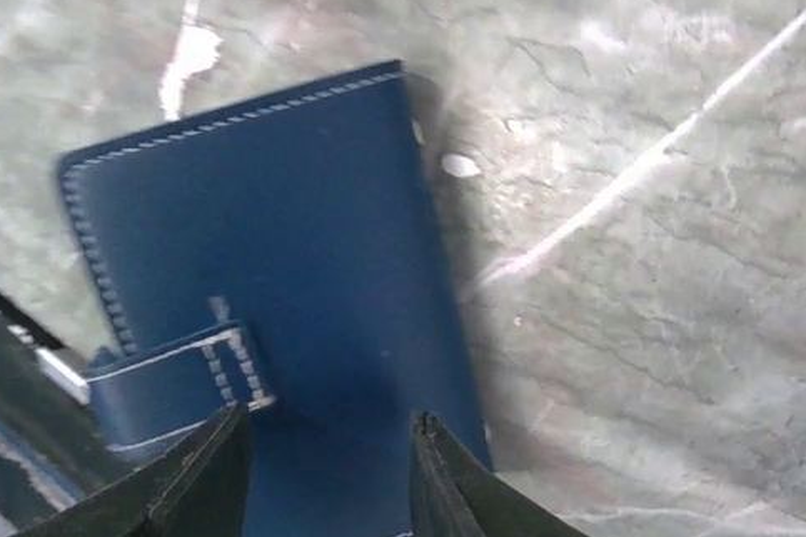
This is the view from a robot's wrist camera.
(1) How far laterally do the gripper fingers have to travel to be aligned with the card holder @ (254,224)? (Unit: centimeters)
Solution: Looks like 1.5 centimeters to the left.
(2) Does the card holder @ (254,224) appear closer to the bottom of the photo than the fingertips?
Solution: No.
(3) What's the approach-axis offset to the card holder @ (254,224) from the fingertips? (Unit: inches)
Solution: Approximately 1.4 inches.
